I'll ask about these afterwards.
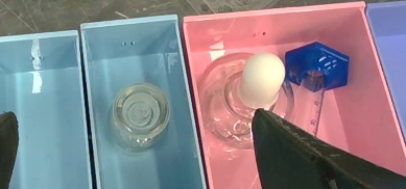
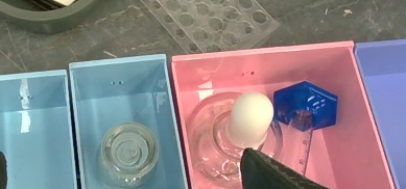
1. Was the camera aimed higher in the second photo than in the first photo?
Yes
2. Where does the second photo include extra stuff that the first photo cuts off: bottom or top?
Top
